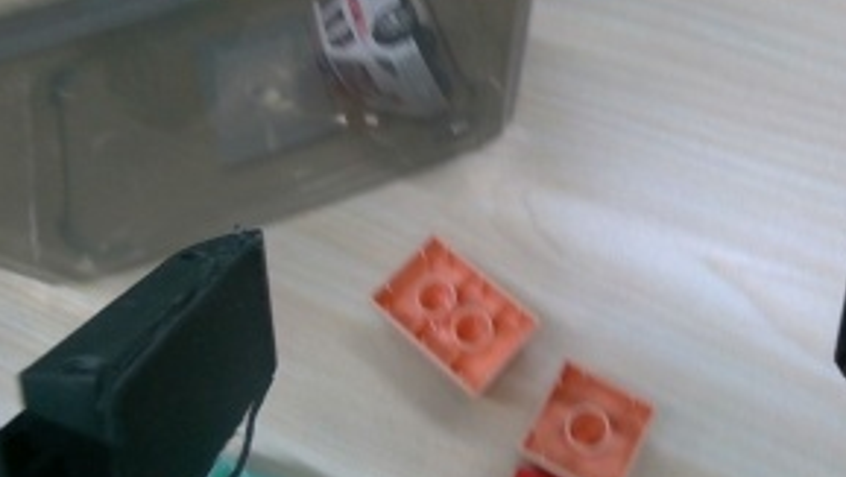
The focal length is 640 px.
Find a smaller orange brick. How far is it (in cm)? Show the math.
Location: (469, 326)
Opposite edges: (404, 267), (508, 361)
Size in the image = sqrt((508 - 404)^2 + (361 - 267)^2) = 140 px
Physical size: about 4.7 cm
Depth = focal length * physical size / size in the image = 640 * 4.7 / 140 = 21.5 cm
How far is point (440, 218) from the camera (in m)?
0.245
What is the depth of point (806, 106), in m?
0.262
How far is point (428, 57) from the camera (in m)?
0.191
